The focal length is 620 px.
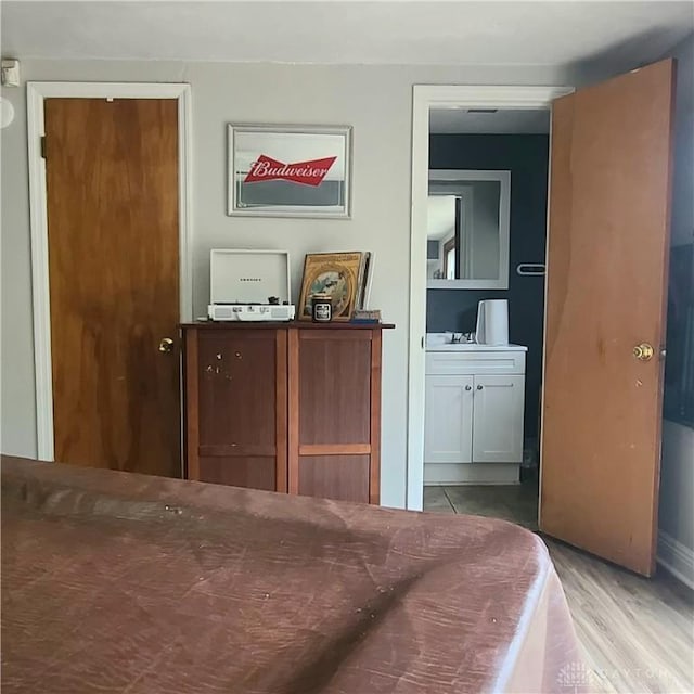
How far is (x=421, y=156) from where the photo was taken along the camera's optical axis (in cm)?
288

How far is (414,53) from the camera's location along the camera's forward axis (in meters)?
2.71

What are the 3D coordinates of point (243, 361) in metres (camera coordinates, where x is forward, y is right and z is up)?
(2.44, -0.41, -0.06)

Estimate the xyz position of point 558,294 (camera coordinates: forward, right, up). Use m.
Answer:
(2.81, 0.97, 0.24)

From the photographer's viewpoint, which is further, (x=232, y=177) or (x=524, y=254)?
(x=524, y=254)

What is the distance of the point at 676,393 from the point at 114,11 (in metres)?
2.69

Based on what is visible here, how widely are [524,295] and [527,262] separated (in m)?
0.22

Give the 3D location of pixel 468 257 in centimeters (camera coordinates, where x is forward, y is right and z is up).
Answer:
(411, 82, 60)

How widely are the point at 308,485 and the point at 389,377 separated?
71cm

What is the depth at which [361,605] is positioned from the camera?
78 cm

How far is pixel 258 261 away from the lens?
2.84m

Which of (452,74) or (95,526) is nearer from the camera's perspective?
(95,526)

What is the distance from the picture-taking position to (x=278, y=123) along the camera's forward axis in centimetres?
285

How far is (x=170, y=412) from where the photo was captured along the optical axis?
2.92m

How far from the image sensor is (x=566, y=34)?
250 centimetres

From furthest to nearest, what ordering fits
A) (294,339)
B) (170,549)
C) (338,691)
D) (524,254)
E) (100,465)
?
(524,254), (100,465), (294,339), (170,549), (338,691)

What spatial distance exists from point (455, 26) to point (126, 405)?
2.18 meters

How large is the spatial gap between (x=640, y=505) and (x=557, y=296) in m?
0.96

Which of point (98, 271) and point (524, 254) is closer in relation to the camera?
point (98, 271)

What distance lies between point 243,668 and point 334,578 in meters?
0.23

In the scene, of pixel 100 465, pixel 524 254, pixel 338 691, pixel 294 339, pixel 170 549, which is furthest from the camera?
pixel 524 254

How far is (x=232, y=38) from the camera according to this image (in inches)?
101

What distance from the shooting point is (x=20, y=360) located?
2869 millimetres
